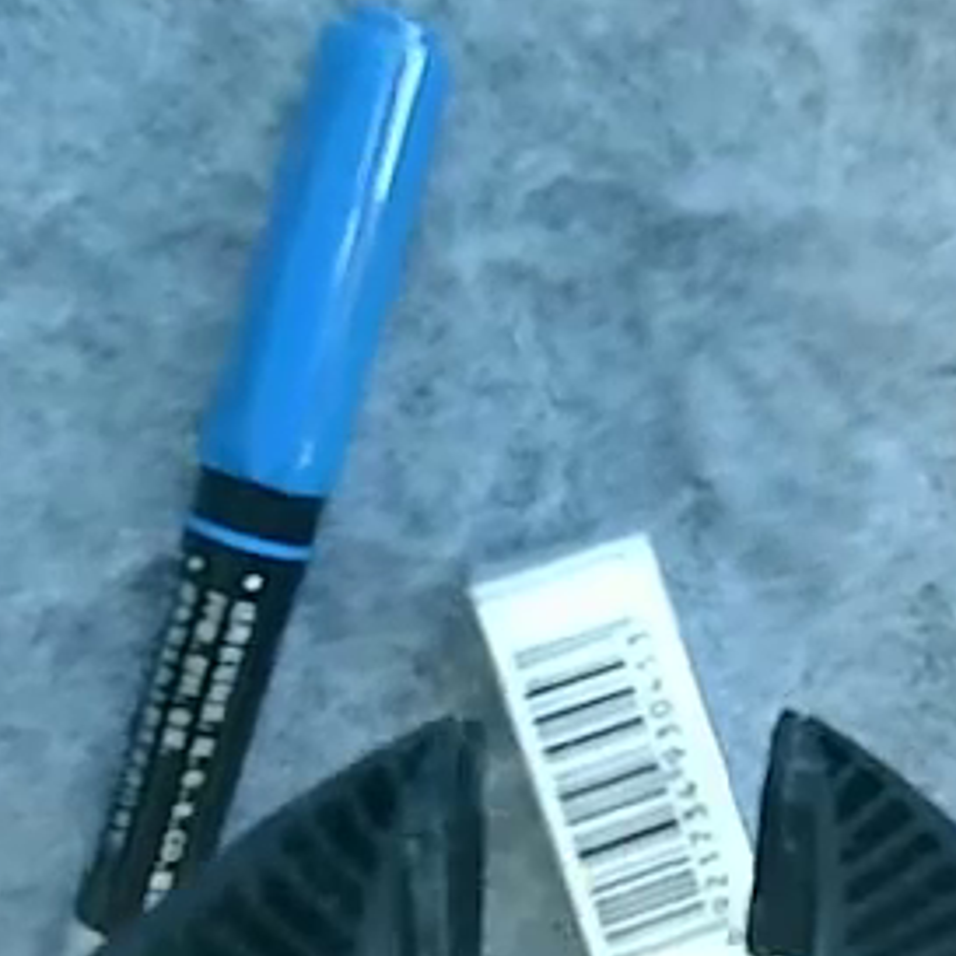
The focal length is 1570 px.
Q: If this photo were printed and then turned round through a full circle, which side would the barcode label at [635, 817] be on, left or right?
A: right
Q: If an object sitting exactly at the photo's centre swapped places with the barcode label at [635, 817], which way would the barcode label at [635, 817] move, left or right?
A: left
